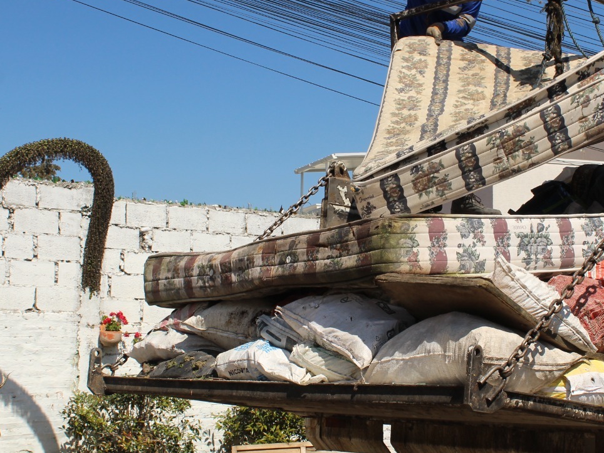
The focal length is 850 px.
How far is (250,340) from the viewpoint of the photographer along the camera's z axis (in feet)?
10.8

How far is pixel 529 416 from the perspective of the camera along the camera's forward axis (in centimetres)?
248

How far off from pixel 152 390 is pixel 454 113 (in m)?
1.75

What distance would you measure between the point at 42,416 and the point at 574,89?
542 cm

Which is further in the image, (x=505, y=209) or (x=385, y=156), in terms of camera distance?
(x=505, y=209)

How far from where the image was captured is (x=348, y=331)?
110 inches

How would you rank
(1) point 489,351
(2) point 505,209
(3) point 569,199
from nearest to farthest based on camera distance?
(1) point 489,351 → (3) point 569,199 → (2) point 505,209

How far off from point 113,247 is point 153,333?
3846mm

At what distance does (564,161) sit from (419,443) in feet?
16.5

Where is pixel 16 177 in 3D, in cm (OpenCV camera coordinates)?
(-233, -40, 716)

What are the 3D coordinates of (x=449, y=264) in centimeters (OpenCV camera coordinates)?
(44, 11, 250)

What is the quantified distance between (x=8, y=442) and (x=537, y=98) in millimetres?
5332

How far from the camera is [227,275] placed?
3278 millimetres

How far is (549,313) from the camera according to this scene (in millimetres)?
2340

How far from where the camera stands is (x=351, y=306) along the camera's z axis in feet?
9.49

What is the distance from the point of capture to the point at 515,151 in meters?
3.05

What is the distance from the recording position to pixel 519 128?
9.97 ft

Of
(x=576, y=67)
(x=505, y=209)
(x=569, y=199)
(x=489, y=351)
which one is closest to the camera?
(x=489, y=351)

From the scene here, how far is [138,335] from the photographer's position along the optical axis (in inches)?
256

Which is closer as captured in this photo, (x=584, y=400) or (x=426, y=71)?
(x=584, y=400)

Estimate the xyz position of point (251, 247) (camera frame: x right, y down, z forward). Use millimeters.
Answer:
(-186, 79, 3197)

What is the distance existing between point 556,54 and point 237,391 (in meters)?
2.29
